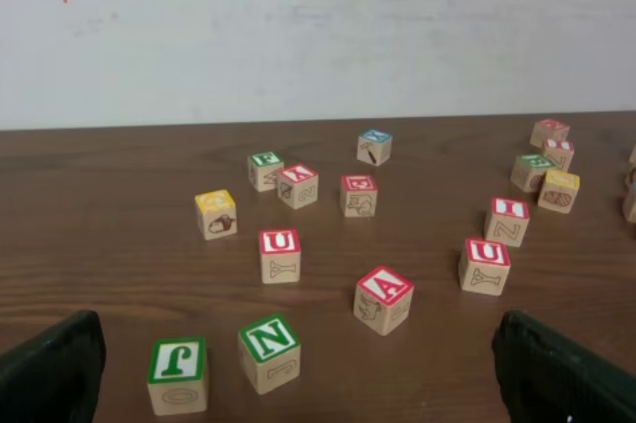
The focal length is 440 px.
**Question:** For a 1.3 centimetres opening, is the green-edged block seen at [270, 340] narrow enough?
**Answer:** No.

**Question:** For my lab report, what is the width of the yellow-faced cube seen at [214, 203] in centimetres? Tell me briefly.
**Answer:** That'd be about 3.3 centimetres.

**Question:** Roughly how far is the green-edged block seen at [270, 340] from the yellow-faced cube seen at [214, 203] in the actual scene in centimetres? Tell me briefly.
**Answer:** I'd say 16.1 centimetres.

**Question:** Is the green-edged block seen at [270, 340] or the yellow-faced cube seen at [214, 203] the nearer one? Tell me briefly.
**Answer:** Pretty sure it's the green-edged block.

